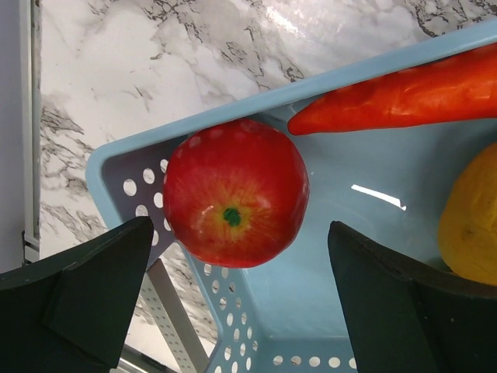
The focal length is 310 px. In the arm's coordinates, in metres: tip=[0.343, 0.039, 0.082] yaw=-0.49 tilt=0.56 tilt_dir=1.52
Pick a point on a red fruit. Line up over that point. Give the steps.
Red fruit: pixel (237, 182)
Spot straight below the gripper: (237, 228)
Gap right in the image ≈ 0.003 m
Gap up in the image ≈ 0.028 m
Image right, in the arm's axes = (cos(yaw), sin(yaw)) = (cos(-0.49), sin(-0.49)) = (0.882, -0.471)
Image up, in the arm's axes = (-sin(yaw), cos(yaw)) = (0.471, 0.882)
Move = gap right * image right + gap up * image up = 0.003 * (0.882, -0.471) + 0.028 * (0.471, 0.882) = (0.016, 0.023) m
Goal = tip + move = (0.343, 0.039) + (0.016, 0.023) = (0.359, 0.062) m
Distance to move = sqrt(0.016^2 + 0.023^2) = 0.028 m
Lined up to begin with (within 0.02 m)? 0.028 >= 0.02, so no
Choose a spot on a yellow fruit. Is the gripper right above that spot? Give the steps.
Yellow fruit: pixel (468, 221)
Spot straight below the gripper: (237, 228)
Gap right in the image ≈ 0.105 m
Gap up in the image ≈ 0.006 m
Image right, in the arm's axes = (cos(yaw), sin(yaw)) = (cos(-0.49), sin(-0.49)) = (0.882, -0.471)
Image up, in the arm's axes = (-sin(yaw), cos(yaw)) = (0.471, 0.882)
Move = gap right * image right + gap up * image up = 0.105 * (0.882, -0.471) + 0.006 * (0.471, 0.882) = (0.095, -0.044) m
Goal = tip + move = (0.343, 0.039) + (0.095, -0.044) = (0.438, -0.005) m
Distance to move = sqrt(0.095^2 + (-0.044)^2) = 0.105 m
Lined up (within 0.02 m)? 0.105 >= 0.02, so no
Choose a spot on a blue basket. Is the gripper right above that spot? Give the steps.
Blue basket: pixel (276, 310)
Spot straight below the gripper: (237, 228)
Gap right in the image ≈ 0.009 m
Gap up in the image ≈ -0.115 m
Image right, in the arm's axes = (cos(yaw), sin(yaw)) = (cos(-0.49), sin(-0.49)) = (0.882, -0.471)
Image up, in the arm's axes = (-sin(yaw), cos(yaw)) = (0.471, 0.882)
Move = gap right * image right + gap up * image up = 0.009 * (0.882, -0.471) + (-0.115) * (0.471, 0.882) = (-0.046, -0.106) m
Goal = tip + move = (0.343, 0.039) + (-0.046, -0.106) = (0.297, -0.067) m
Distance to move = sqrt((-0.046)^2 + (-0.106)^2) = 0.116 m
Lined up (within 0.02 m)? 0.116 >= 0.02, so no
